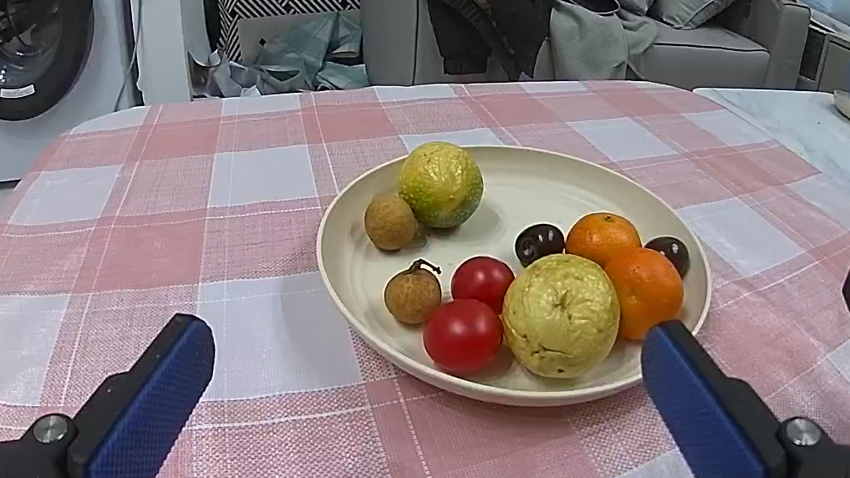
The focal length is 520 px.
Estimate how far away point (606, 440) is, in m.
0.180
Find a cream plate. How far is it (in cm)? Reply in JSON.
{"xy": [531, 187], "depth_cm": 34.0}
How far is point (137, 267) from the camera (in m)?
0.257
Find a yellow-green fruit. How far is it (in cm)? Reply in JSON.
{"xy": [563, 312], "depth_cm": 18.6}
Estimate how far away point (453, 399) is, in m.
0.201
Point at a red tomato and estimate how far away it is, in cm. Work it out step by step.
Location: (465, 334)
Edge pixels: (437, 310), (489, 361)
Span in the image = √((489 - 437)² + (361 - 310)²) = 73 px
Real span ≈ 3.0 cm
Depth = focal length × real span / span in the image = 520 × 3.0 / 73 = 21.4 cm
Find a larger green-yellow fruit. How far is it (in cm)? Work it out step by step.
Location: (438, 180)
Edge pixels: (416, 150), (467, 219)
Span in the image = √((467 - 416)² + (219 - 150)²) = 86 px
Real span ≈ 4.8 cm
Depth = focal length × real span / span in the image = 520 × 4.8 / 86 = 29.0 cm
